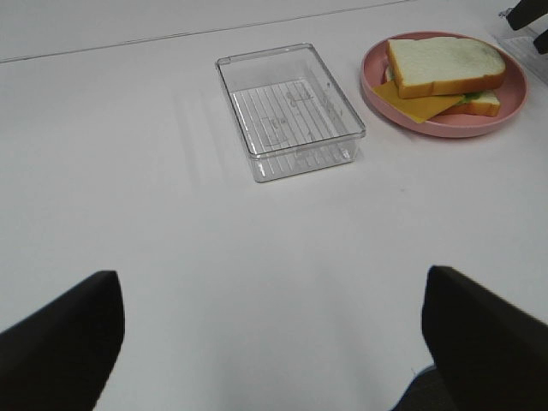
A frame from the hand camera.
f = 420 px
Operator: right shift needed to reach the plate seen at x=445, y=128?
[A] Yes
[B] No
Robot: A
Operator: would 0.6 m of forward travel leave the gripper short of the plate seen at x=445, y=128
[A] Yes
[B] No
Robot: B
